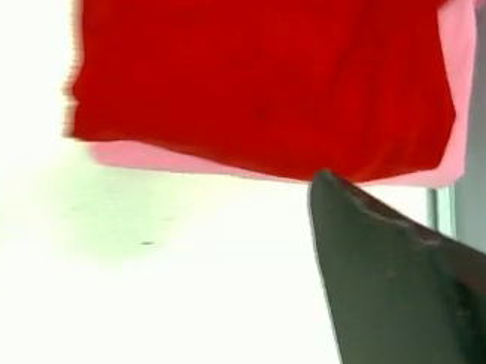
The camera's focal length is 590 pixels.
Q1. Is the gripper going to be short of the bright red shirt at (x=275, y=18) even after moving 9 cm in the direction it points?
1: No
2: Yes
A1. 2

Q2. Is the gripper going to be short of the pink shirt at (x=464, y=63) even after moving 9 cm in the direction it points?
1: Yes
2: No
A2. 1

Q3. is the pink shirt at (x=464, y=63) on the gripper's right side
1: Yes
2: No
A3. 1

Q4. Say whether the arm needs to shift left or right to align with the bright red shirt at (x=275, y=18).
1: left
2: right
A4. 2

